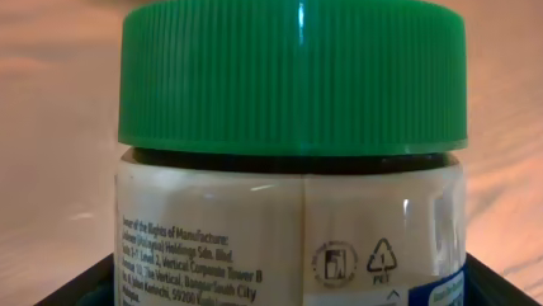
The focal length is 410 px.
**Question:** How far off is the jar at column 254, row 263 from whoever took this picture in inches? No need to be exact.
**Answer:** 2 inches

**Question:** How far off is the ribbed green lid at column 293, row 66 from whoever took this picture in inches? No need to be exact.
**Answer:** 2 inches

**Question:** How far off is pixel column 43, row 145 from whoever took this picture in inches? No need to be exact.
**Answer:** 9 inches

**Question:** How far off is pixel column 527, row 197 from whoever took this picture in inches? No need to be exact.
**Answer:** 11 inches

